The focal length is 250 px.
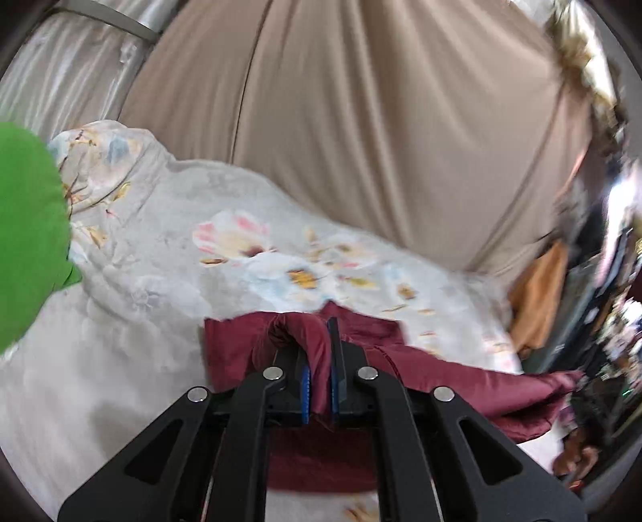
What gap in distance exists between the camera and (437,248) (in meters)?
0.845

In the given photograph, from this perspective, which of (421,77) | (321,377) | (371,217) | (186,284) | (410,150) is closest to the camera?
(321,377)

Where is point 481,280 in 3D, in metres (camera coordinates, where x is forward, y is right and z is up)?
(0.842, 0.642, -0.071)

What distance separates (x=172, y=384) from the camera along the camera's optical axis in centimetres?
23.7

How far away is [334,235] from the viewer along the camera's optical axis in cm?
72.8

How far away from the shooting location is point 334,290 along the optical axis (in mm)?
567

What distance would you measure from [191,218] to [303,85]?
1.350 feet

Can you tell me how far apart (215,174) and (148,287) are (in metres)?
0.367

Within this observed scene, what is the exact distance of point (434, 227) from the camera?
77.9cm

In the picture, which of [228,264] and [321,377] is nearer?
[321,377]

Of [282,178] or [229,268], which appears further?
[282,178]

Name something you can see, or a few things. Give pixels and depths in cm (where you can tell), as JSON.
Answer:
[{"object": "floral bedspread", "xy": [161, 261], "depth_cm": 38.8}, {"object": "glossy maroon jacket", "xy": [468, 382]}]

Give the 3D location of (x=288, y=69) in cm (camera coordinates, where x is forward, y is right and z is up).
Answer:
(45.4, -7.9, 46.2)

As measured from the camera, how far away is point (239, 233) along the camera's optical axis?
0.545 m

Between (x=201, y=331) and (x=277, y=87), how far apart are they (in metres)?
0.556

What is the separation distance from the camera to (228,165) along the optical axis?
61.3 centimetres

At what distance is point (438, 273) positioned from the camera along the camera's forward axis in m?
0.875

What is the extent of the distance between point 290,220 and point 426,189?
418 mm
